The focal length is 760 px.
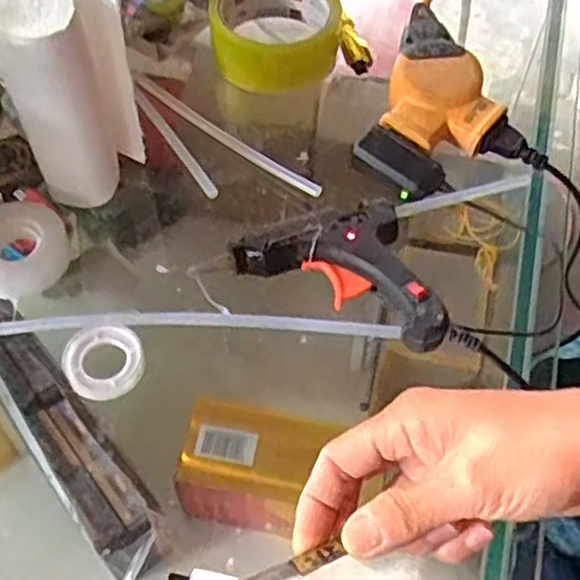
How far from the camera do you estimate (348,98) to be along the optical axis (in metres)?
0.663

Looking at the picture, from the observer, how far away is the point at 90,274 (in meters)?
0.714

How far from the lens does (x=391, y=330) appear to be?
420 mm

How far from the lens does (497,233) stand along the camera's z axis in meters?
0.470

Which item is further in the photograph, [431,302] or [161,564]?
[161,564]

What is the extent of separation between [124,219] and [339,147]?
0.725 ft

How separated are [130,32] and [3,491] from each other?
0.370 metres

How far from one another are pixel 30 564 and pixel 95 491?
122 mm

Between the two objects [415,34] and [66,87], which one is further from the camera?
[415,34]

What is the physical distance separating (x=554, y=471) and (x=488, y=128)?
262 millimetres

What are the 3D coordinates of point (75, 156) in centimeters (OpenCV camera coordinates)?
(-12.3, -7.6, 43.6)

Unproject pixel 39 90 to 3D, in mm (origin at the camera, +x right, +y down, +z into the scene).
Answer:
(-129, -103, 394)

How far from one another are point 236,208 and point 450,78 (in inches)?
12.35

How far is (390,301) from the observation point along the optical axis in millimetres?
411

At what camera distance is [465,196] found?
47.2 cm

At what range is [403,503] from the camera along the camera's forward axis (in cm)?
30.2

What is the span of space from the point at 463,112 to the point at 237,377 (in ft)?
0.969

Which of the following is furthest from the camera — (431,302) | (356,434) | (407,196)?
(407,196)

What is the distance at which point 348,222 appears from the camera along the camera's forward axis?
0.441 m

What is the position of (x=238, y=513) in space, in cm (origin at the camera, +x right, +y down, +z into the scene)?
(-3.8, 16.4, 55.7)

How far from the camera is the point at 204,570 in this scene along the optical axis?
56.8 centimetres

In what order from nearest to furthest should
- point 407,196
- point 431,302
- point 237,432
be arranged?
1. point 431,302
2. point 407,196
3. point 237,432
